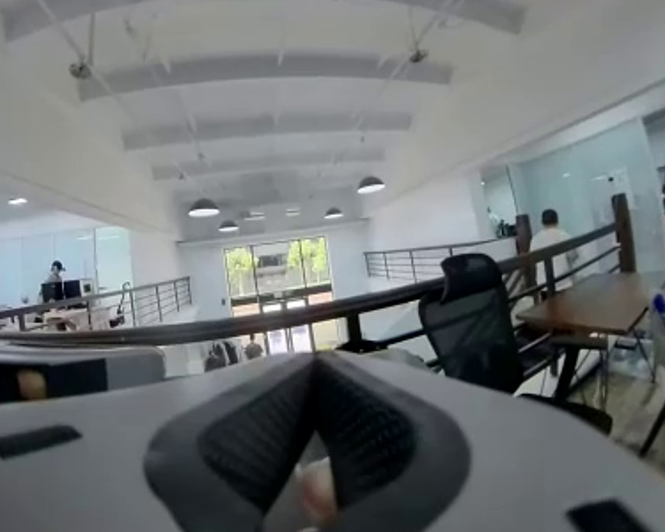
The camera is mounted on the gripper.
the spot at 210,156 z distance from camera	500 centimeters
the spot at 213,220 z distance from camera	650 centimeters
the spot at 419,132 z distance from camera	497 centimeters
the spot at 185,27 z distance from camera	191 centimeters
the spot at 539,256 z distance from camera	153 centimeters
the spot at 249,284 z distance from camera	695 centimeters
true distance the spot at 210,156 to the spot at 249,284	342 centimeters
